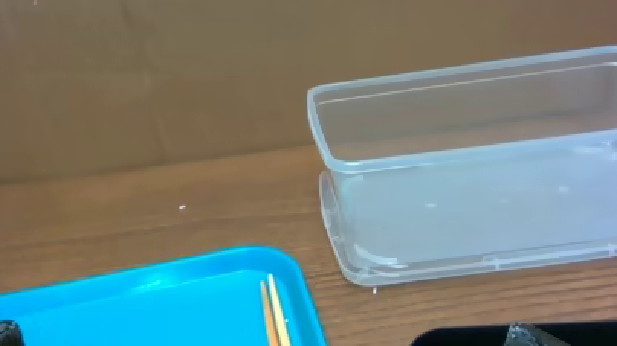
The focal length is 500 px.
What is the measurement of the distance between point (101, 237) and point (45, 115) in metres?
0.211

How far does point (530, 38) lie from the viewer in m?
0.597

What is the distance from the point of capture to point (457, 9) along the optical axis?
57.4 centimetres

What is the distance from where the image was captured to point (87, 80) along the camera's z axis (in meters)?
0.575

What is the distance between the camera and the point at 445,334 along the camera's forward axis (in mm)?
280

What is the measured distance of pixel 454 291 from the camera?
372 mm

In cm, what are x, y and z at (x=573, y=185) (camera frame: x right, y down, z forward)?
(18.5, 0.8, 36.6)

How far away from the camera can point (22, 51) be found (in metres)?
0.551

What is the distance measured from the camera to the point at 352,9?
56.3cm

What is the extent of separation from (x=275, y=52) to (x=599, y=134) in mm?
349

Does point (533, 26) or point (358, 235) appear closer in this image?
point (358, 235)

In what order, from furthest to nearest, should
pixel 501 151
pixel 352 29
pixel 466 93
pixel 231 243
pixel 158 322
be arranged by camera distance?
pixel 352 29
pixel 466 93
pixel 231 243
pixel 158 322
pixel 501 151

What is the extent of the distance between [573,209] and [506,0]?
0.296 meters

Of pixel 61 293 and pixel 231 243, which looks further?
pixel 231 243

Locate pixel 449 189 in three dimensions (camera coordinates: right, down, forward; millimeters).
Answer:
(97, 12, 355)

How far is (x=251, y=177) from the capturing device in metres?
0.573

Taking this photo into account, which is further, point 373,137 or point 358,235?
point 373,137

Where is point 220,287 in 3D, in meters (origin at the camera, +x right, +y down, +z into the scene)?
(-0.071, 0.092, 0.395)

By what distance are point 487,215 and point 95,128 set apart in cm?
47.1

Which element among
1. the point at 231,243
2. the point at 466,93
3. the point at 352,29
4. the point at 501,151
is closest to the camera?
the point at 501,151

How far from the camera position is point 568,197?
0.372 m

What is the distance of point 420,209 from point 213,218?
0.731 ft

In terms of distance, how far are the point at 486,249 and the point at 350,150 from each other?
0.173m
